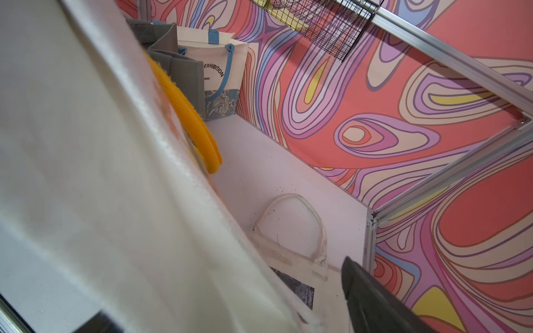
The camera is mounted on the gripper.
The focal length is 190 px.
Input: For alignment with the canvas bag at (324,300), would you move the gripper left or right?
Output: right
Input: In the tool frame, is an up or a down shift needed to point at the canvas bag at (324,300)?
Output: down
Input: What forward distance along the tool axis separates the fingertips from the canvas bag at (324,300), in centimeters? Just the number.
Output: 19.5
